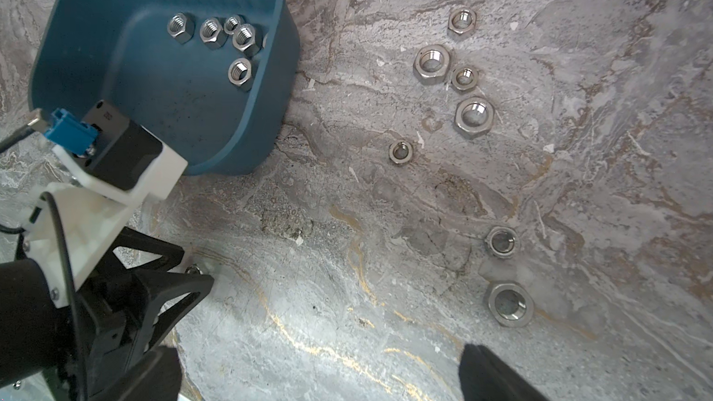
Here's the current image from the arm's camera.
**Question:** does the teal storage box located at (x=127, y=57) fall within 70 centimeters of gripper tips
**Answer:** yes

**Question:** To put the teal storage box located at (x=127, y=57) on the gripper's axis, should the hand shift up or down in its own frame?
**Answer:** up

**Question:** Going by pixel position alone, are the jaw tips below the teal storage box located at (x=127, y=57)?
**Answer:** yes

